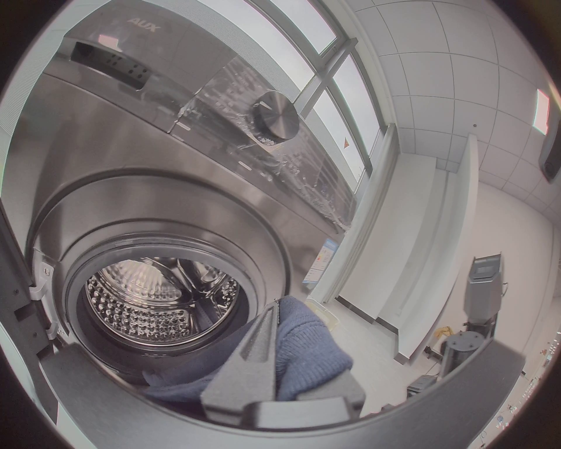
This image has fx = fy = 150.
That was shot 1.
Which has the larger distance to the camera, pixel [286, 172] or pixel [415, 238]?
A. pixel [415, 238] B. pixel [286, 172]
A. pixel [415, 238]
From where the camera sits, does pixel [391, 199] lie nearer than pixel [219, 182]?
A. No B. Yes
A. No
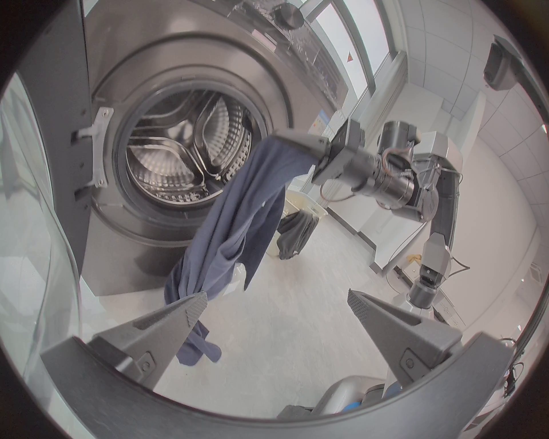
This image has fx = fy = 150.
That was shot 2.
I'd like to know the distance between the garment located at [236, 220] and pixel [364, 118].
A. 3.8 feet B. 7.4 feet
B. 7.4 feet
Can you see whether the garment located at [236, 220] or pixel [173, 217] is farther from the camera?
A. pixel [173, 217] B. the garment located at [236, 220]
A. pixel [173, 217]
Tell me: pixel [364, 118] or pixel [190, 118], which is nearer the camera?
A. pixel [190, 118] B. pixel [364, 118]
A. pixel [190, 118]
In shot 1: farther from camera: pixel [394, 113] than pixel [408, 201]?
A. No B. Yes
A. No
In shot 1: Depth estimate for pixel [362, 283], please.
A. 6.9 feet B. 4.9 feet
A. 6.9 feet
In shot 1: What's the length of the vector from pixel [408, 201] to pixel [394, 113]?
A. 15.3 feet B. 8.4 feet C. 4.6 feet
C. 4.6 feet
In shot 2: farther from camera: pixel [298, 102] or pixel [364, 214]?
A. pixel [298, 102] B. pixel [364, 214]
B. pixel [364, 214]
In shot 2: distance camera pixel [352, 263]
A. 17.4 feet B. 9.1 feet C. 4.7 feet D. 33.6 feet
C. 4.7 feet
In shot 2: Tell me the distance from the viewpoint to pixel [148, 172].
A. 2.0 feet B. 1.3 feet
B. 1.3 feet
